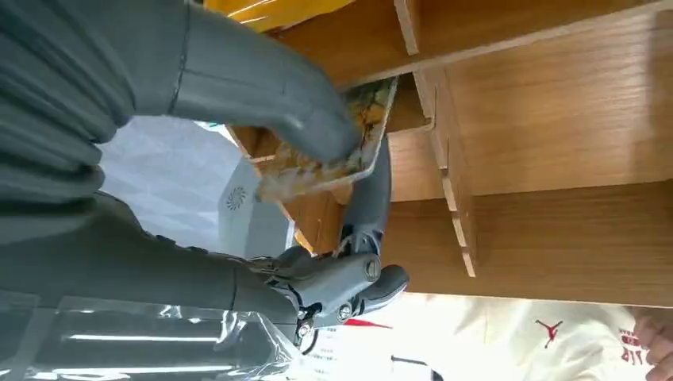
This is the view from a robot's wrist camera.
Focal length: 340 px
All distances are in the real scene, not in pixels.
[INFO] point <649, 165> to point <498, 191> dist: 7.0cm
[INFO] point <347, 62> to point <523, 21> dist: 6.0cm
[INFO] point <474, 174> to point <510, 29> dist: 10.9cm
